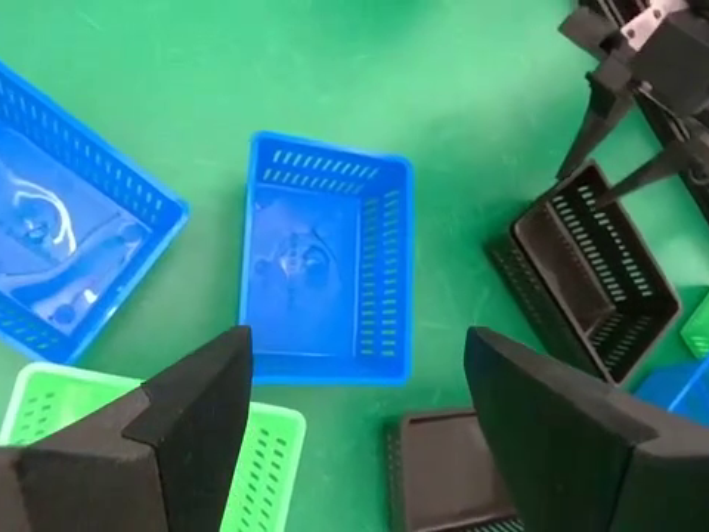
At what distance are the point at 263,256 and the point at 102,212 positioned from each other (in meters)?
0.109

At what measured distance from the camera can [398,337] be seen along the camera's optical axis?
0.318 m

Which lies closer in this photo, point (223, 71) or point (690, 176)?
point (223, 71)

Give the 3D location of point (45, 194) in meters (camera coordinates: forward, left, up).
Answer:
(0.282, 0.194, 0.045)

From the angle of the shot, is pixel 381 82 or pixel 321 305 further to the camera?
pixel 381 82

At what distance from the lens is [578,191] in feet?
1.399

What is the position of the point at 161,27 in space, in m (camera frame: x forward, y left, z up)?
(0.330, 0.138, 0.170)

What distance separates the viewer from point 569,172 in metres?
0.386

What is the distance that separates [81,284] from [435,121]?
12.00 inches

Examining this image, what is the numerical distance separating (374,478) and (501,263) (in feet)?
0.655

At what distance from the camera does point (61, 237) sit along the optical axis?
11.14 inches

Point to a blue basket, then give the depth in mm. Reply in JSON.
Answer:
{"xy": [2, 200], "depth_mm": 272}

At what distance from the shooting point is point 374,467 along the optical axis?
0.352 meters

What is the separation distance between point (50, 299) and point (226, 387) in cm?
25.1

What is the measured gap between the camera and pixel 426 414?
1.044 feet

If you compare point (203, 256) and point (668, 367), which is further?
point (668, 367)

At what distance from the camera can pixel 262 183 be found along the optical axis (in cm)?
34.1

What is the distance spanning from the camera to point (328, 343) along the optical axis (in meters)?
0.348
